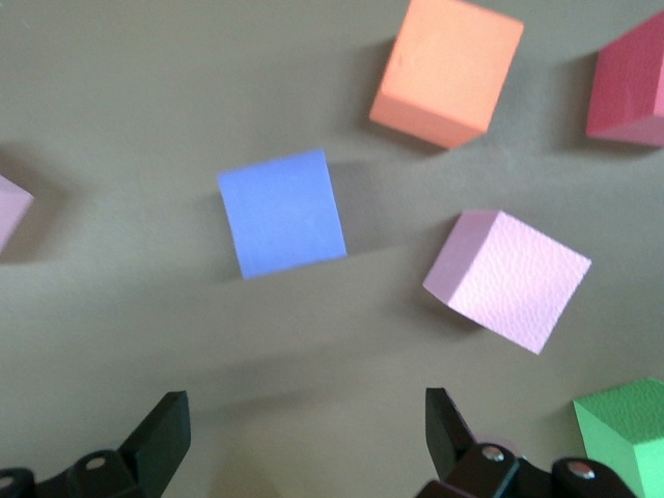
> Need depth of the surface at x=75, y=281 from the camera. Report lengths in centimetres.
28.1 cm.
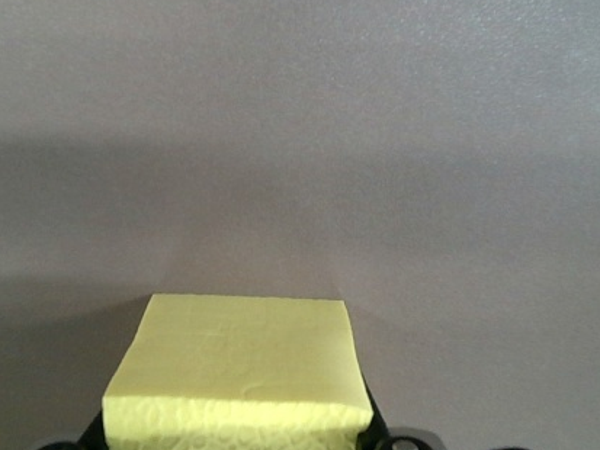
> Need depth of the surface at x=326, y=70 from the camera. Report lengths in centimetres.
16.3 cm.
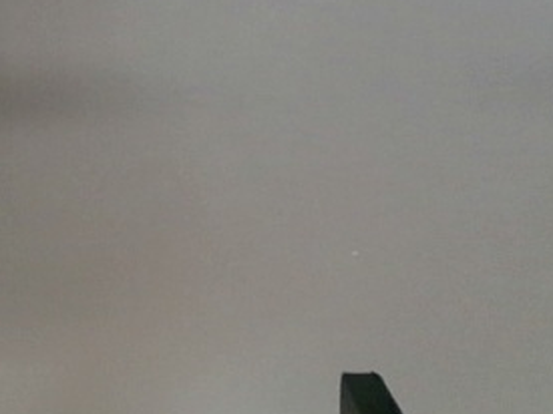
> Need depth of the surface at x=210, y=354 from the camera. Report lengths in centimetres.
58.8 cm.
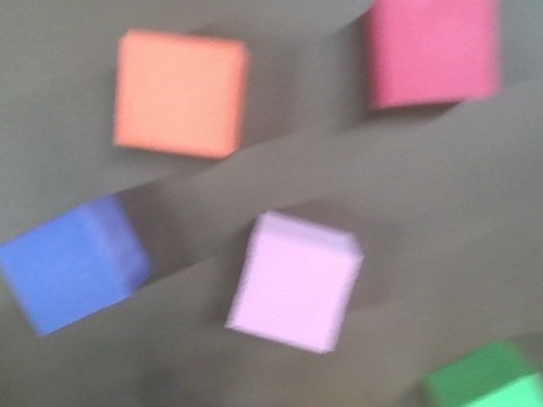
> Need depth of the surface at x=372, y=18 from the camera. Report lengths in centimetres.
36.8 cm.
